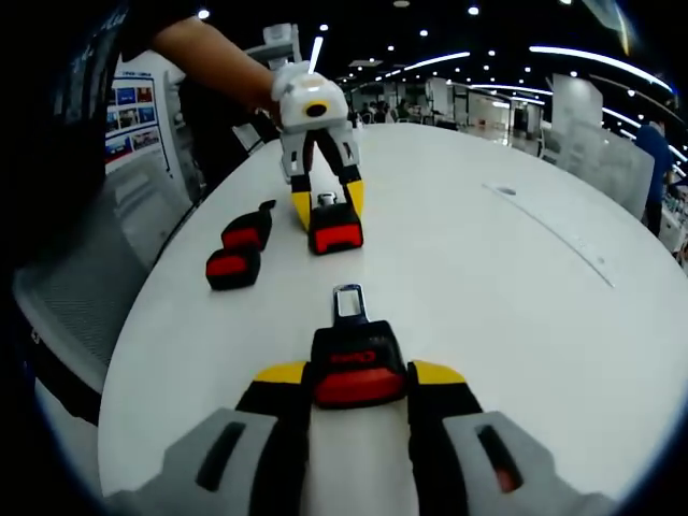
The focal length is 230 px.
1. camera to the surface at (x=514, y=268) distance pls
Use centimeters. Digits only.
18.4
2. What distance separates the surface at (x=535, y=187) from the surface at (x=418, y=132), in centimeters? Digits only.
75.7
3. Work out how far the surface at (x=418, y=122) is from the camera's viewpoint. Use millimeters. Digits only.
4597
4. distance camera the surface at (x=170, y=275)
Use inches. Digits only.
8.9
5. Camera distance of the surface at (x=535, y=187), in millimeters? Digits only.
362
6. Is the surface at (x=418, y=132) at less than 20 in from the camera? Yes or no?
no
